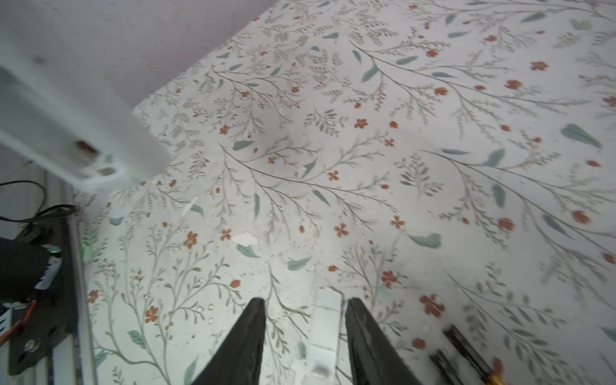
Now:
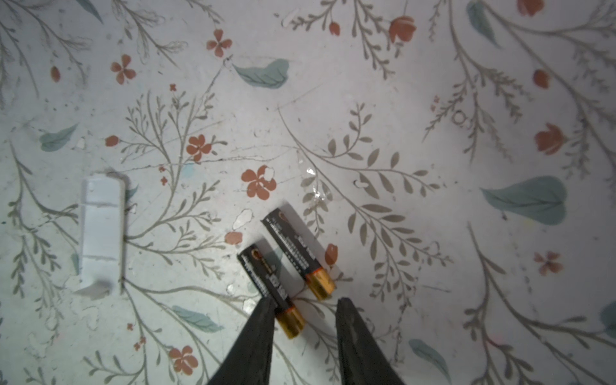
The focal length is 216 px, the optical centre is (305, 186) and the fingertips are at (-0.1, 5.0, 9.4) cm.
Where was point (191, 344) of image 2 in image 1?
out of view
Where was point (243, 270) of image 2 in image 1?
[435, 370]
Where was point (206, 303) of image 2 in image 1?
out of view
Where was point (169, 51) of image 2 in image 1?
[368, 223]
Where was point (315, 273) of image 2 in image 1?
[494, 377]
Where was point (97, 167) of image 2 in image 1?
[321, 283]
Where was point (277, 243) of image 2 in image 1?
[459, 352]
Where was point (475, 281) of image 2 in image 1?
out of view
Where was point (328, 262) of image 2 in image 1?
[497, 372]
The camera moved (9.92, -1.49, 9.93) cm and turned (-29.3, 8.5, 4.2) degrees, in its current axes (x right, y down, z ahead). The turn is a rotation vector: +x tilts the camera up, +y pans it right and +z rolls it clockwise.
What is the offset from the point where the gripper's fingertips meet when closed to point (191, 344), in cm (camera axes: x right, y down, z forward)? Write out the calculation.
Match in image 1: out of view, so can't triangulate
Depth by eye: about 11.2 cm
Right of the camera: about -6.0 cm
Down from the camera: about 7.7 cm
Offset = (right, down, depth) - fingertips = (-6.0, 7.7, 11.2) - (-0.1, 5.0, 9.4) = (-5.9, 2.7, 1.8) cm
Is that point where the fingertips would close? no
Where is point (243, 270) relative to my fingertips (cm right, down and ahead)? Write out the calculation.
Match in image 1: (435, 370)
Lens distortion: small
With the camera's turn undone = (435, 370) rotated by (29.3, -8.5, -4.2) degrees = (379, 217)
Disparity in x = 379 - 243 = 136 px
Pixels from centre = 379 - 305 = 74 px
Depth = (focal length * move right - pixels from centre * move ahead) / disparity = (216 * 9.92 - 74 * 9.93) / 136 = (2142.72 - 734.82) / 136 = 1407.9 / 136 = 10.4 cm
Right of the camera: about -3.0 cm
Down from the camera: about 3.8 cm
Offset = (right, down, depth) - fingertips = (-3.0, 3.8, 10.4) - (-0.1, 5.0, 9.4) = (-2.9, -1.2, 1.0) cm
Is that point where the fingertips would close? maybe
